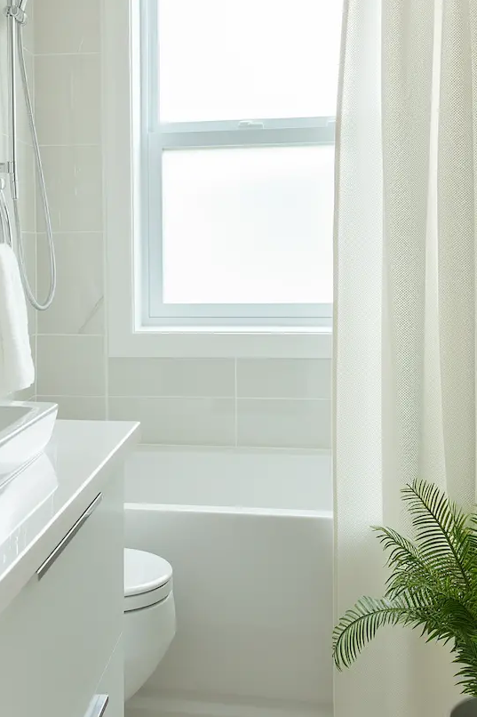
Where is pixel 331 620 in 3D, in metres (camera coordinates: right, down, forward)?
(0.21, 0.61, 2.08)

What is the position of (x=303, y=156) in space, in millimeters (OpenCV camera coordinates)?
(225, -706, 2961)

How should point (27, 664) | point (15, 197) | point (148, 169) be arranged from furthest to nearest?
point (148, 169) → point (15, 197) → point (27, 664)

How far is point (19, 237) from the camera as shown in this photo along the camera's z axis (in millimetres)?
2569

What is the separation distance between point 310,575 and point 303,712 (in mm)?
346

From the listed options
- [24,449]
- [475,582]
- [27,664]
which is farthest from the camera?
[475,582]

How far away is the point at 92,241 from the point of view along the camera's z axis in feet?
9.14

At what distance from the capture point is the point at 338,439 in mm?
1914

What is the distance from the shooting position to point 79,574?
47.5 inches

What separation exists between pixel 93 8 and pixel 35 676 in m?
2.28

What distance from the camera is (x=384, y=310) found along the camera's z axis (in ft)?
6.16

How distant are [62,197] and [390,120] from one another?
1.32 m

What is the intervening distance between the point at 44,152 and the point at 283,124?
83 centimetres

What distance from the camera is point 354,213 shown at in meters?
1.88

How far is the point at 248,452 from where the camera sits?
280 cm

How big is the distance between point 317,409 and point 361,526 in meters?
0.89

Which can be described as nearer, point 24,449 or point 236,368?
point 24,449

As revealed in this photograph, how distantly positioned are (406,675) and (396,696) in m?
0.05

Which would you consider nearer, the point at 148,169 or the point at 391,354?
the point at 391,354

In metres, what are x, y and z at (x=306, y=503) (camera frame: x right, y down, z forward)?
(0.21, 0.46, 2.79)

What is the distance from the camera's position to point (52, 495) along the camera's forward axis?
1.07 meters

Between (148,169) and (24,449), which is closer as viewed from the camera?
(24,449)

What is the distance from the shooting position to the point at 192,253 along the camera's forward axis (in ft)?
9.88
